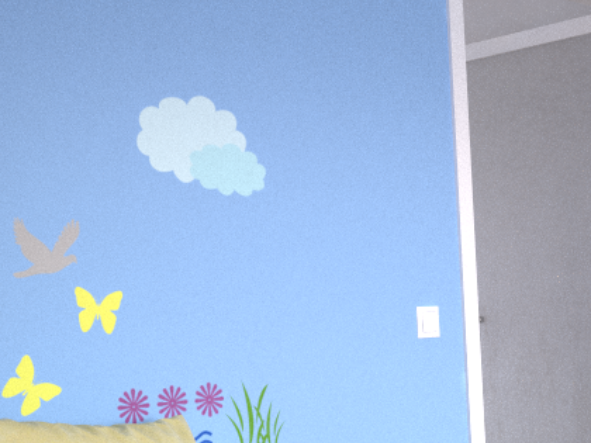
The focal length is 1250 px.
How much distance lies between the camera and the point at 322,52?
3026mm

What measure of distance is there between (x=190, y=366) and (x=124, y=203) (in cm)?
38

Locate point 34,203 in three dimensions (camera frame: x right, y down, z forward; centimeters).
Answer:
(-51, -3, 248)

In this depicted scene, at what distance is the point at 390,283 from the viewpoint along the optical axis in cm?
310

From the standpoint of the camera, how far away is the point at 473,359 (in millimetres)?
3257

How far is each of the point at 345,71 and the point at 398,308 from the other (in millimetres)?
599

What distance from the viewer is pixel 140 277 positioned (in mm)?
2620

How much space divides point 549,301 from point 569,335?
14cm

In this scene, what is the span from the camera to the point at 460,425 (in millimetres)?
3216

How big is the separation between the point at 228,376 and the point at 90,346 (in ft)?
1.16

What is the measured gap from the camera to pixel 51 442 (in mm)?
2120

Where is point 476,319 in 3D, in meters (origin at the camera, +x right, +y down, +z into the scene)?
(0.48, 0.26, 3.28)

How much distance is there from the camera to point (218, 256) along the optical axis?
9.05 ft

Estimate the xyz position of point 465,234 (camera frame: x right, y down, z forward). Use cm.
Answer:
(45, 3, 328)

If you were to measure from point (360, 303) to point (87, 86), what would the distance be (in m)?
0.86

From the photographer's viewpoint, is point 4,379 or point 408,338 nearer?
point 4,379

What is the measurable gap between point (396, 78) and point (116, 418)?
1.17 metres

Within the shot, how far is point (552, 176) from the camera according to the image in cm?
421

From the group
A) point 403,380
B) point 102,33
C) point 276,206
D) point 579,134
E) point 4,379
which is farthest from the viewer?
point 579,134

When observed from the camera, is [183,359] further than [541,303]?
No

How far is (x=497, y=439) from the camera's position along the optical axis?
433 cm

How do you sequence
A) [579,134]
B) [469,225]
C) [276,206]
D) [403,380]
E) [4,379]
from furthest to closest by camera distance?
[579,134], [469,225], [403,380], [276,206], [4,379]

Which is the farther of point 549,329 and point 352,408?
point 549,329
